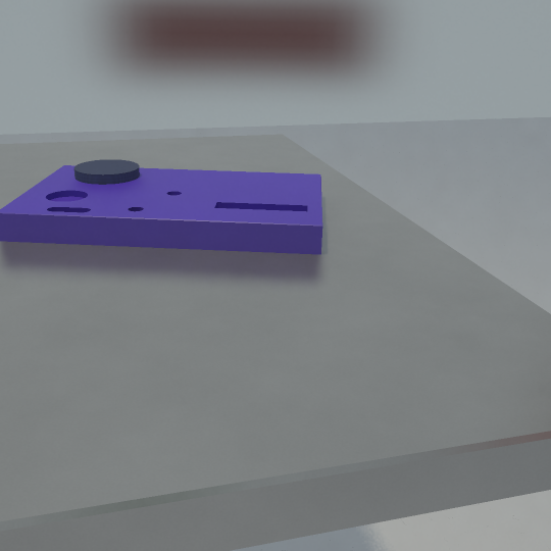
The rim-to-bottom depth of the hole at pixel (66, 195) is 0.5 cm.
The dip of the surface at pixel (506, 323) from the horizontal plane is 0 degrees.
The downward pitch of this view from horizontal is 23 degrees.
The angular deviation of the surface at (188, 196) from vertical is 90 degrees.
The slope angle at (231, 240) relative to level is 90 degrees.
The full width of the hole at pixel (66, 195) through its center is 2.9 cm.
